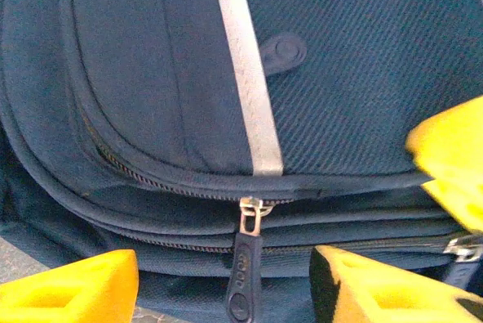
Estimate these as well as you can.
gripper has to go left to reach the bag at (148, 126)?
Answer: yep
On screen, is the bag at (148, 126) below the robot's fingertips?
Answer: nope
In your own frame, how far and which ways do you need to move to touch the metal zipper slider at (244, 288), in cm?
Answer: right: 0.7, down: 1.5, forward: 0.5
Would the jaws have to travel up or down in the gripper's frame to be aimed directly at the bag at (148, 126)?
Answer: up
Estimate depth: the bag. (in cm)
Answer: 10.1
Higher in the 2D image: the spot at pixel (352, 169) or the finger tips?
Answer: the spot at pixel (352, 169)
